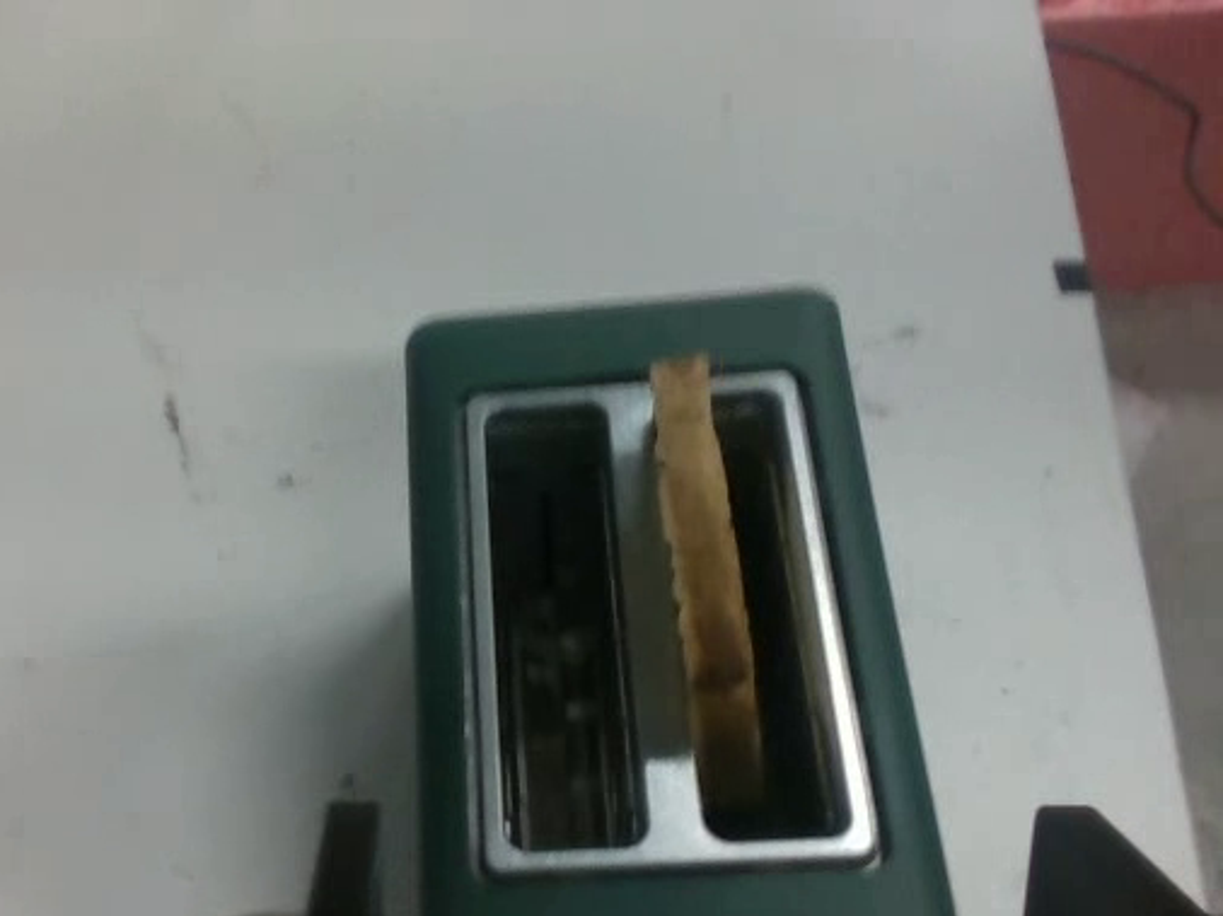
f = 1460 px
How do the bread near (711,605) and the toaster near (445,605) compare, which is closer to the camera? the bread
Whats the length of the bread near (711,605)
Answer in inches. 4.5 in
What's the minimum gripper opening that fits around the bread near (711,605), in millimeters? 16 mm
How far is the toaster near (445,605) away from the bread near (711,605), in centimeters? 8.6 cm
